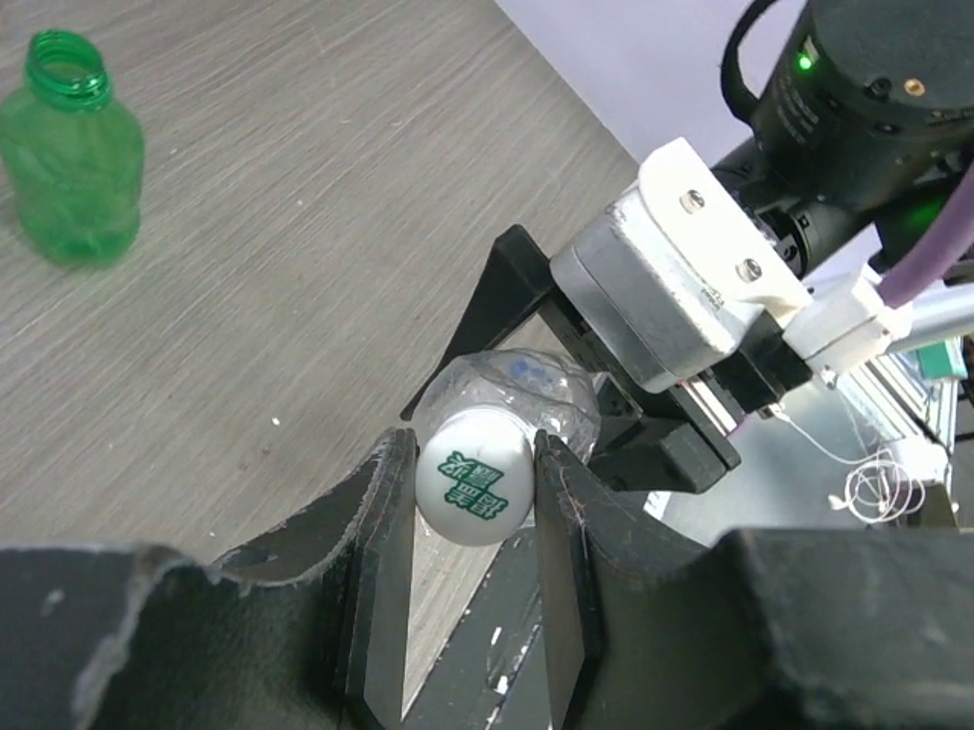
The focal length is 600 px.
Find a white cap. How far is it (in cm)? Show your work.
Pixel: (475, 467)
Edge pixels: (474, 408), (474, 545)
Span in pixels = 545 - 408 = 137 px
Physical span ~ 3.1 cm
Depth = focal length * physical span / span in pixels = 600 * 3.1 / 137 = 13.6 cm
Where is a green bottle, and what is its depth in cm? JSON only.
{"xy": [72, 145], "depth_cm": 27.1}
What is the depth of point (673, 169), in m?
0.14
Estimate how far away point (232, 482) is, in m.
0.38
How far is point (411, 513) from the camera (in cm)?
9.0
